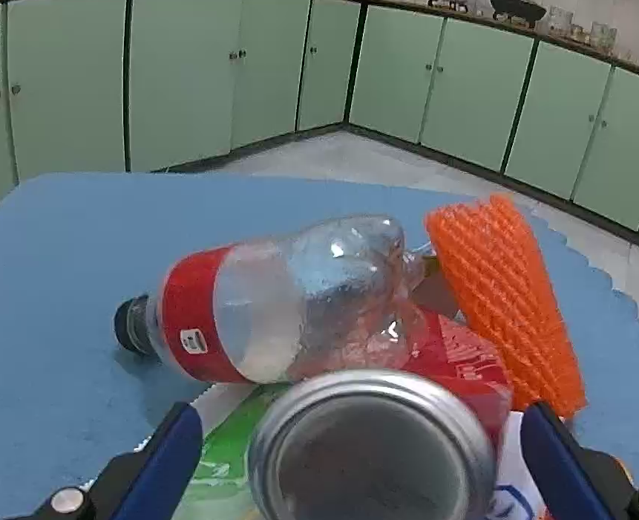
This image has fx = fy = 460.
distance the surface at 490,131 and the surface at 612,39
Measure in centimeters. The segment joining the surface at 490,131 and the surface at 612,39 has a length of 77.2 cm.
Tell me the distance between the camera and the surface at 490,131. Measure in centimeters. The distance between the lens and the surface at 490,131 is 202.3 cm.
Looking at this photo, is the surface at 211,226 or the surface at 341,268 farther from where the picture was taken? Of the surface at 211,226 and the surface at 341,268, the more remote from the camera is the surface at 211,226.
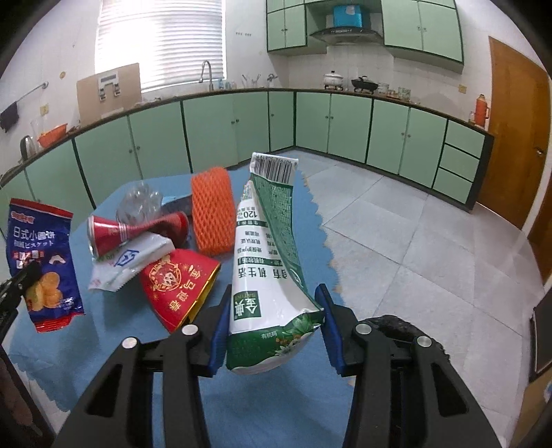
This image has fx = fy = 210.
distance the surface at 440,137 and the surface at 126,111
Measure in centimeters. The segment joining the surface at 440,137 and the surface at 126,111 has a length of 244.2 cm.
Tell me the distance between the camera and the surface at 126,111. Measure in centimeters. The distance between the lens and the surface at 126,111 is 98.8 cm.
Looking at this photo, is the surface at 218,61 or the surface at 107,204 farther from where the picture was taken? Of the surface at 218,61 and the surface at 107,204, the more remote from the camera is the surface at 218,61.
